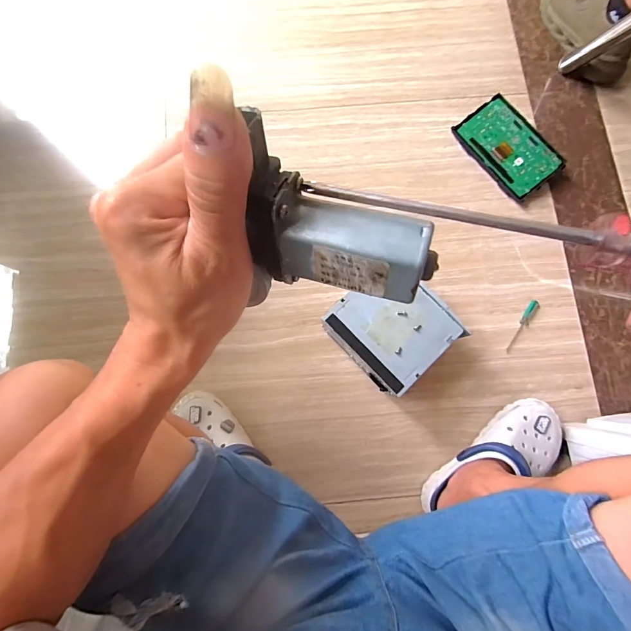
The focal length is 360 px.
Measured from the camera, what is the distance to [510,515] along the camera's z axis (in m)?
0.392

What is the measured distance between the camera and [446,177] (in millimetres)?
718

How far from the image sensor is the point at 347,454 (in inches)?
25.71

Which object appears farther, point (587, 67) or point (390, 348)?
point (587, 67)

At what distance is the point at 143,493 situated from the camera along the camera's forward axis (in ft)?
0.943

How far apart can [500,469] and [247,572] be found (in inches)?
15.86

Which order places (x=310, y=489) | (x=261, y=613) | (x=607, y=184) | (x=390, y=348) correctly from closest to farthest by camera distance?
(x=261, y=613)
(x=390, y=348)
(x=310, y=489)
(x=607, y=184)

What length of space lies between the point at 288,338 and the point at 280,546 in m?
0.369

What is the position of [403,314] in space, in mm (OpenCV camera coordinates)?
(140, -1, 579)

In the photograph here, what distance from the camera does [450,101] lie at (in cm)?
73.8

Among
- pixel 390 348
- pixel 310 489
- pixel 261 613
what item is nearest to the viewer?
pixel 261 613

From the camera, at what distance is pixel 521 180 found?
0.693 meters

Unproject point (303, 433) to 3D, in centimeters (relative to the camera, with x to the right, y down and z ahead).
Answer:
(-2.3, 21.5, 65.8)

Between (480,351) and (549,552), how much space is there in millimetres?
380

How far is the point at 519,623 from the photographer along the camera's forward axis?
346 millimetres

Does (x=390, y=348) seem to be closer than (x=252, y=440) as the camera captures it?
Yes

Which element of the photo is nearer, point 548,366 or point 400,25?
point 548,366

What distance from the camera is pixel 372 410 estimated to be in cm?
66.0

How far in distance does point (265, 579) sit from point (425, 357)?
1.226 feet

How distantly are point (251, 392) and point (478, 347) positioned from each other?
16.91 inches

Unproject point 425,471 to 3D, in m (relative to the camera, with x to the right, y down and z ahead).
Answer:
(0.193, 0.275, 0.642)

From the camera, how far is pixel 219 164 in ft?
0.406

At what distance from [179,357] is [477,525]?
400mm
